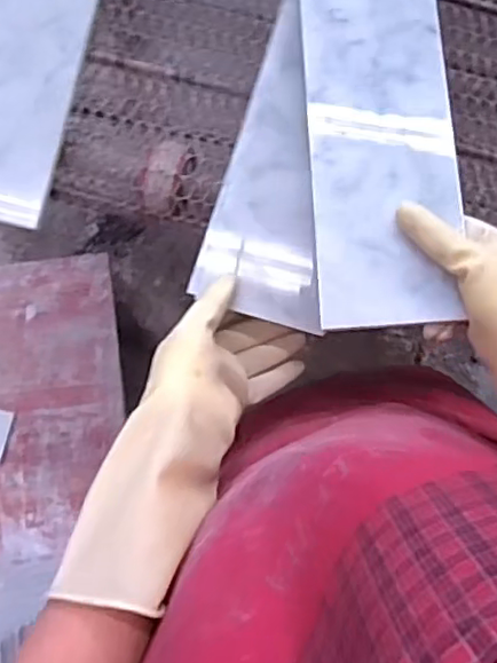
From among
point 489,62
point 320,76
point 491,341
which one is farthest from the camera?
point 489,62

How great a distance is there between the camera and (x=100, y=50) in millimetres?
576

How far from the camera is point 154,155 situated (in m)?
0.583

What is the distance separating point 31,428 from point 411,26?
0.884 m

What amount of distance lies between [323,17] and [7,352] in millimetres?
831

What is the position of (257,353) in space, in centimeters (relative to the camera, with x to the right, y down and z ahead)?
(0.9, 1.6, 57.4)

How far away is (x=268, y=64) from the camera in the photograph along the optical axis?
548mm

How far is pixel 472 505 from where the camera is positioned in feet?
0.785

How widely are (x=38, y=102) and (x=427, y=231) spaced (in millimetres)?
340

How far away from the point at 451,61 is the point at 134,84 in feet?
0.906

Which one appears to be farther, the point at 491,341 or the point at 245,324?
the point at 245,324

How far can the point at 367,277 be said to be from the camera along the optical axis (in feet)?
1.566

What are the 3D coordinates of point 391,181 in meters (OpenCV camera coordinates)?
(0.103, -0.108, 0.480)

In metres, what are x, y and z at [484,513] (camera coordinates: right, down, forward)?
(0.079, 0.060, 0.231)

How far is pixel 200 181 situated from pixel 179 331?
0.151 m

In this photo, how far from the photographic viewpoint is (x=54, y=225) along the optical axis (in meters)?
1.365

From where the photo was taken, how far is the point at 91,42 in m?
0.574

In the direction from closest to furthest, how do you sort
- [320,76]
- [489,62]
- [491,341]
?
[491,341], [320,76], [489,62]

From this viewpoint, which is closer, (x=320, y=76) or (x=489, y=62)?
(x=320, y=76)

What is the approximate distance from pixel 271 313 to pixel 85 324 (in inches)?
26.73

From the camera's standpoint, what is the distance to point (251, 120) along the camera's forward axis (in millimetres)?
549

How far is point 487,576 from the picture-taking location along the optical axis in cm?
19.9
